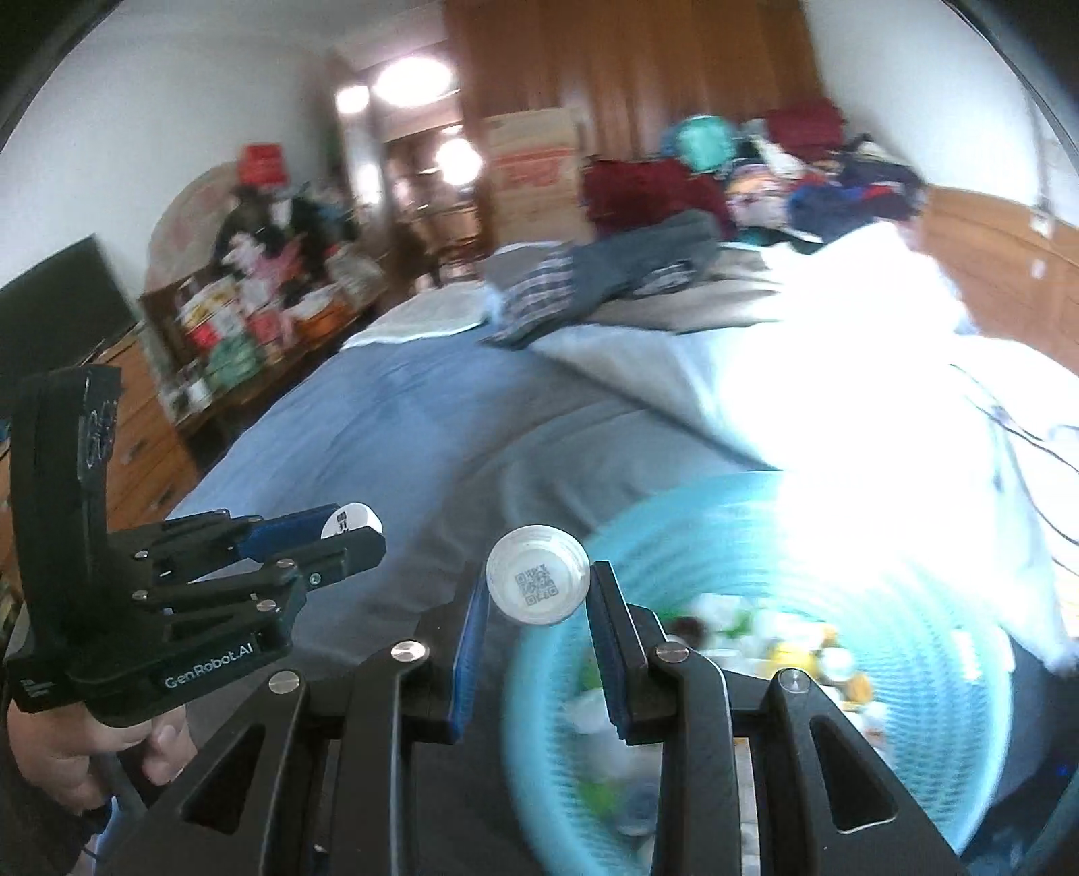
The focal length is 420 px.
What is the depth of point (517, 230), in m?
1.55
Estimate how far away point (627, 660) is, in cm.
7.5
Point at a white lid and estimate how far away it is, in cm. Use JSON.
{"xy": [537, 567], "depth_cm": 10.9}
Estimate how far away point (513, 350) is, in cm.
86.8
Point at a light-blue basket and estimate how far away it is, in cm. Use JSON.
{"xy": [800, 573], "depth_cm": 30.9}
